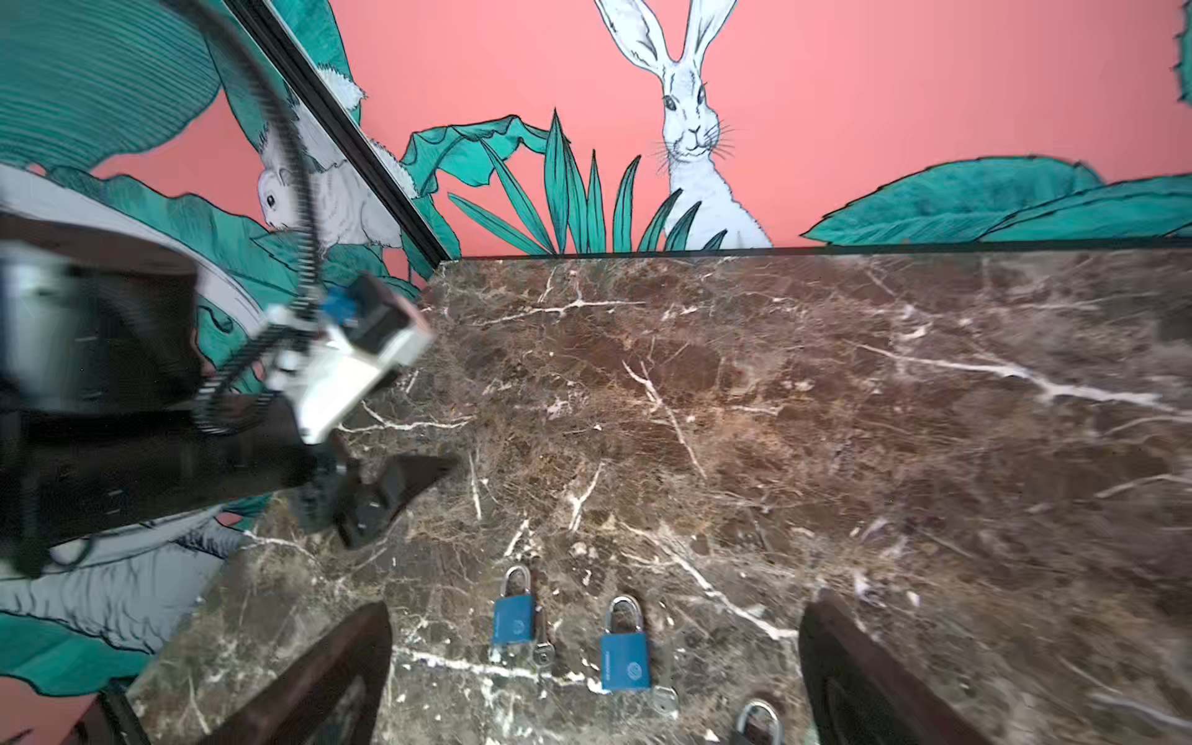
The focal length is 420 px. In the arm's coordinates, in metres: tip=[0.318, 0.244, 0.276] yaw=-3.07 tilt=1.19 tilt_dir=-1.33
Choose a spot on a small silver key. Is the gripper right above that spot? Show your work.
Small silver key: pixel (545, 650)
Spot straight below the gripper: (740, 710)
Offset right in the picture ≈ -0.150 m
Offset up in the picture ≈ 0.043 m
Picture right, in the arm's axes = (cos(yaw), sin(yaw)) = (cos(-3.07), sin(-3.07)) = (-0.997, -0.072)
Picture up, in the arm's axes = (-sin(yaw), cos(yaw)) = (0.072, -0.997)
Move = offset right * picture right + offset up * picture up = -0.150 * (-0.997, -0.072) + 0.043 * (0.072, -0.997) = (0.153, -0.032) m
Target = tip + move = (0.318, 0.244) + (0.153, -0.032) = (0.471, 0.212) m
Length of the move = sqrt(0.153^2 + (-0.032)^2) = 0.156 m
Lined up (within 0.02 m)? 0.156 >= 0.02, so no
